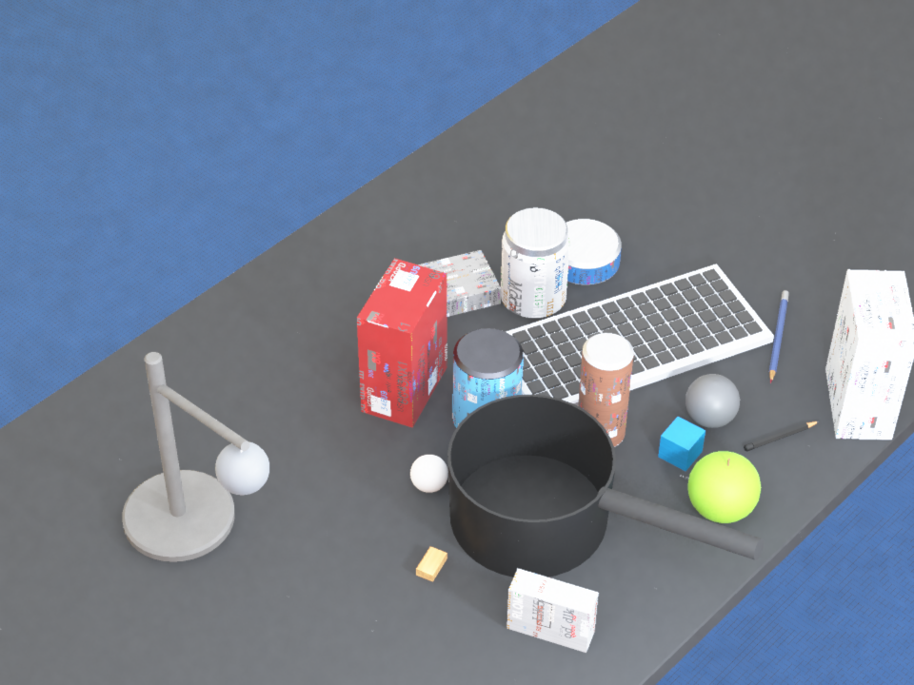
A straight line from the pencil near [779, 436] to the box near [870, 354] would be fifteen centimetres long.
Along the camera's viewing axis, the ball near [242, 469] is one hundred sixty-six centimetres out.
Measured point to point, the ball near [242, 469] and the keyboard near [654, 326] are sixty-two centimetres apart.
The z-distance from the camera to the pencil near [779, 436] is one hundred ninety-nine centimetres.
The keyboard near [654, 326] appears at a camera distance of two hundred ten centimetres.
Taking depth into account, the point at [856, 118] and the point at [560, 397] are sixty-five centimetres apart.
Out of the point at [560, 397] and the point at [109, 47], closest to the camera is the point at [560, 397].
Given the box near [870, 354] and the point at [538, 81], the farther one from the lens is the point at [538, 81].
